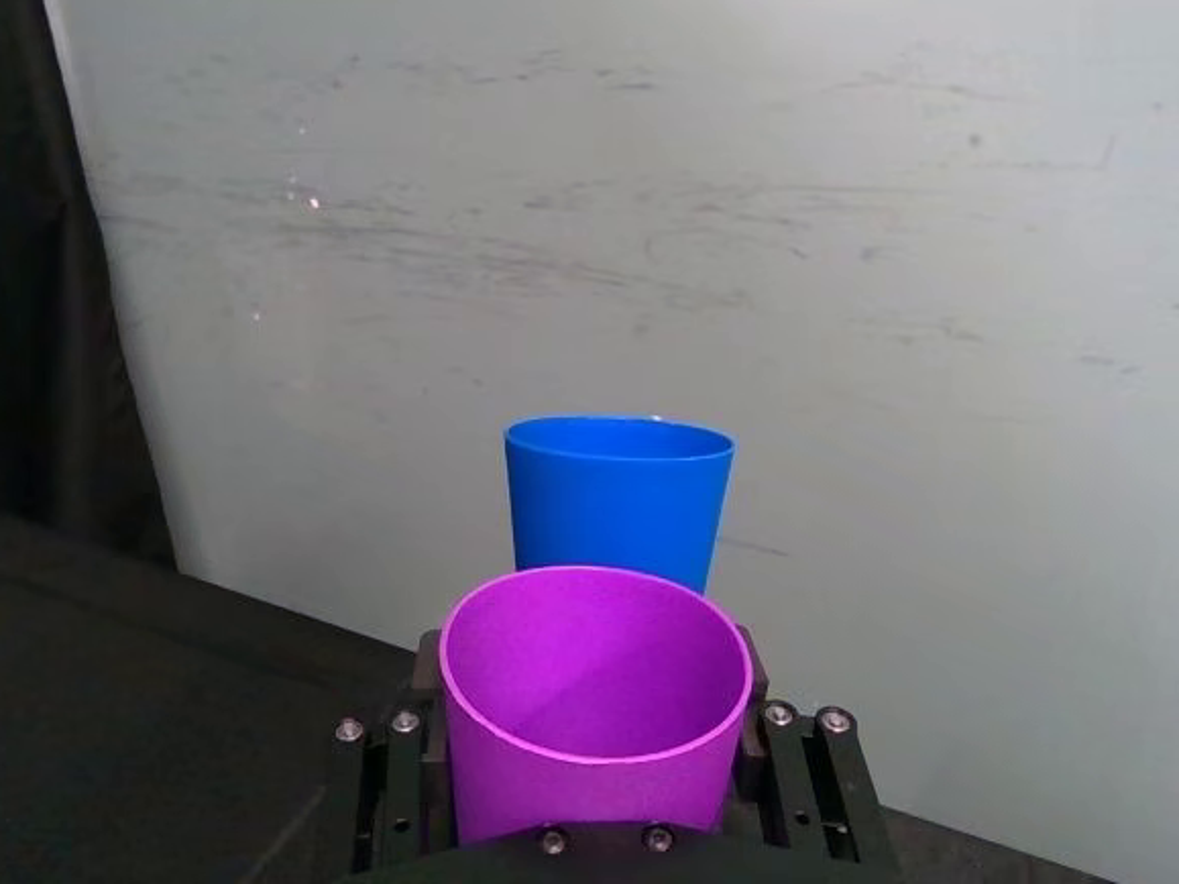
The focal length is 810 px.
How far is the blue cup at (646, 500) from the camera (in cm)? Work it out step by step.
True size ≈ 6.2 cm
Endpoints: (508, 483), (722, 510)
Size in pixels = √((722 − 508)² + (510 − 483)²) = 216 px
Distance = focal length × true size / size in pixels = 810 × 6.2 / 216 = 23.2 cm
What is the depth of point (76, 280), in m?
0.796
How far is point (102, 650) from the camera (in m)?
0.410
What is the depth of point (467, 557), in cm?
74.1
